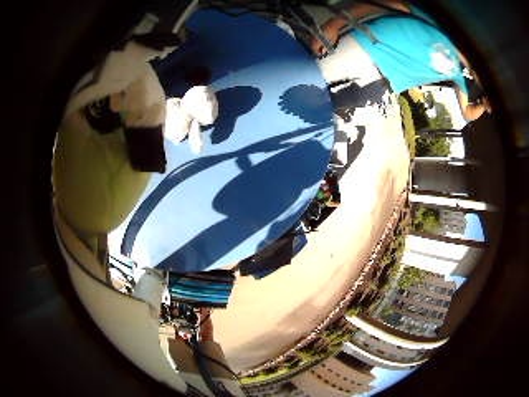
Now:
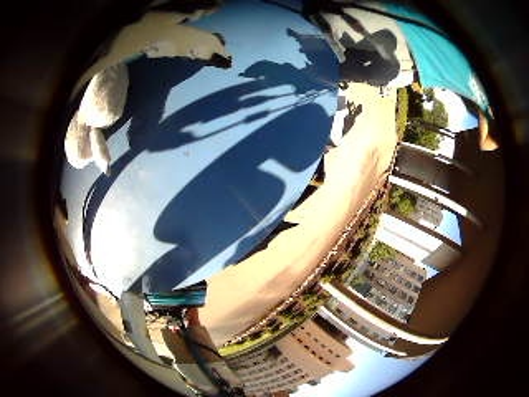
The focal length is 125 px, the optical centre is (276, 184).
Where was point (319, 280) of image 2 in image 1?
[345, 314]
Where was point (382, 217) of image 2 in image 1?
[407, 239]
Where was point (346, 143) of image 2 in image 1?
[358, 169]
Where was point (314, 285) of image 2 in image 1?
[339, 319]
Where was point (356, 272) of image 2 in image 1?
[384, 303]
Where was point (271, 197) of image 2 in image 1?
[295, 192]
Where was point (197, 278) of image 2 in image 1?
[231, 260]
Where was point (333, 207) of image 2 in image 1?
[354, 234]
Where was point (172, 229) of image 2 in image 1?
[227, 203]
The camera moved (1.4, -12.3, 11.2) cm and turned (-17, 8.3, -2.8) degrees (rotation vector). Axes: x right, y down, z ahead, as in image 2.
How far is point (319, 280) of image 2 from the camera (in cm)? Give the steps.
Match in image 1: (345, 314)
Lens distortion: too large to triangulate
Depth by eye: about 392.3 cm
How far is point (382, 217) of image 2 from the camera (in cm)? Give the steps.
Match in image 1: (407, 239)
Lens distortion: too large to triangulate
Depth by eye: about 537.6 cm
